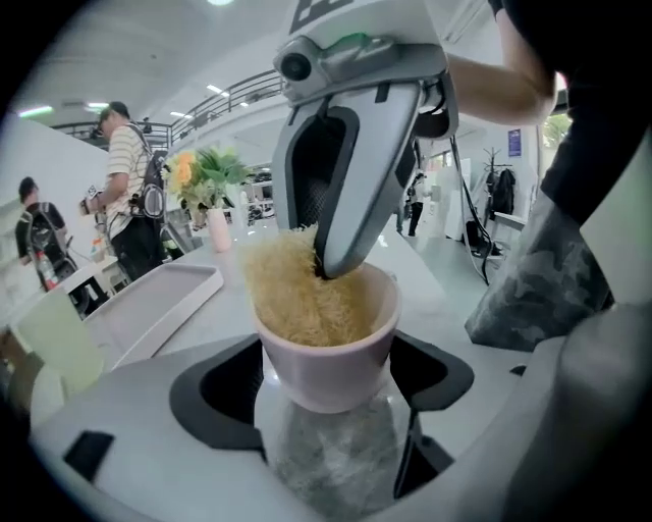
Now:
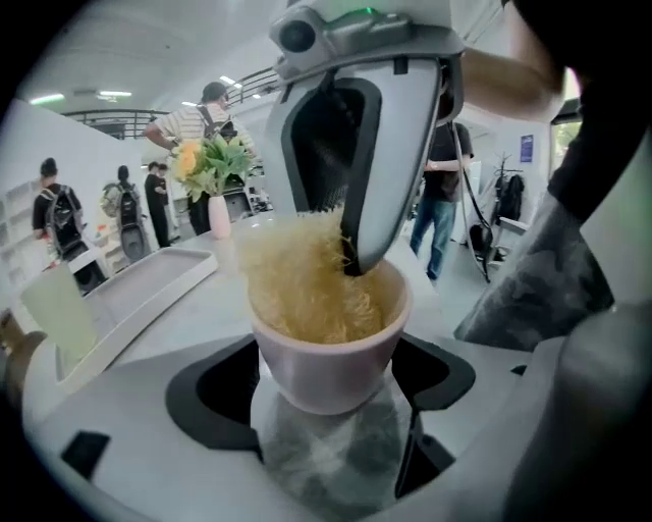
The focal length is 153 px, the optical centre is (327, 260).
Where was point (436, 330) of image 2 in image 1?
[448, 332]
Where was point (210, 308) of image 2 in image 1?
[222, 327]
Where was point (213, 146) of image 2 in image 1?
[208, 157]
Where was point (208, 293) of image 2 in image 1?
[217, 310]
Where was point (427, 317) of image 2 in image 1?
[438, 319]
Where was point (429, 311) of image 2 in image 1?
[440, 313]
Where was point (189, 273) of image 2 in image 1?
[196, 291]
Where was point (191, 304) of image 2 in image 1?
[200, 323]
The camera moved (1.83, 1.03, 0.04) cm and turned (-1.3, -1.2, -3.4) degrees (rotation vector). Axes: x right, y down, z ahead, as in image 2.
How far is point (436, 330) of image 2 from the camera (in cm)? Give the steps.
In image 1: (448, 332)
Lens distortion: too large to triangulate
Estimated depth ≈ 14.1 cm
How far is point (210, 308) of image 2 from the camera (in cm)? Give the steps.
In image 1: (222, 327)
Lens distortion: too large to triangulate
Estimated depth ≈ 16.9 cm
